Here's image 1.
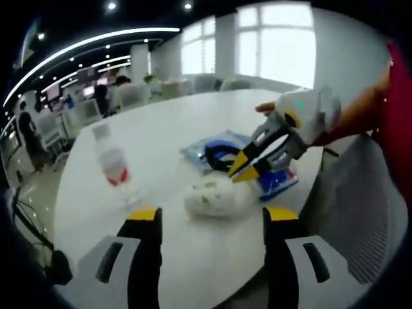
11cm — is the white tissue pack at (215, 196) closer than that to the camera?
no

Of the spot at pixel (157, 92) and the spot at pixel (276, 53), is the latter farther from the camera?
no

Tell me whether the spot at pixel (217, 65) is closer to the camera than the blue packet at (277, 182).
no

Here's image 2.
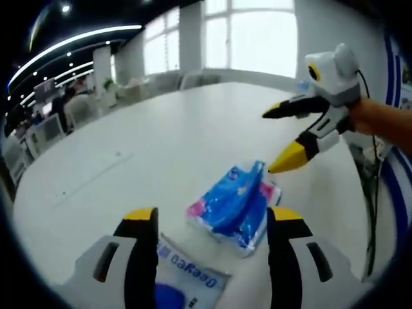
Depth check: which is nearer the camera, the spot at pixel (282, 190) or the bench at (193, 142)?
spot at pixel (282, 190)

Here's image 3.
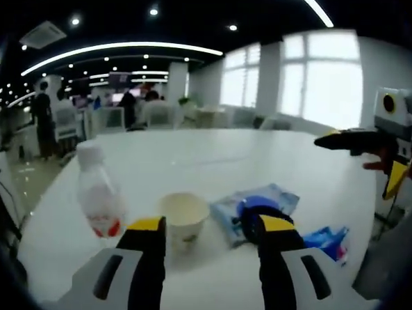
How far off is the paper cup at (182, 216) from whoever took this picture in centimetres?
18

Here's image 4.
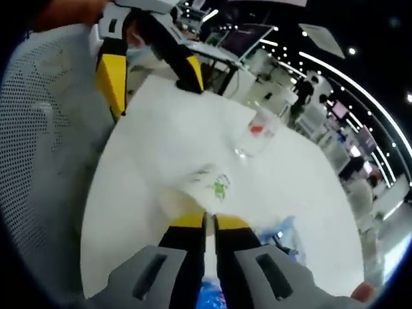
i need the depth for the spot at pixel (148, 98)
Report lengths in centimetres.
31

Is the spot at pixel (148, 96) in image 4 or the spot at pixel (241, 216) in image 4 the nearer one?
spot at pixel (241, 216) in image 4

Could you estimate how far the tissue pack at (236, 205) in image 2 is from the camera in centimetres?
16

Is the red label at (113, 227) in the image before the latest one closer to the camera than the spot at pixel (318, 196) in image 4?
yes

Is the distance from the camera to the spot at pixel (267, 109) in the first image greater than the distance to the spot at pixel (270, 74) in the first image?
no

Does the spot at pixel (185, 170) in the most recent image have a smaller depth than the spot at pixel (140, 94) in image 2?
yes

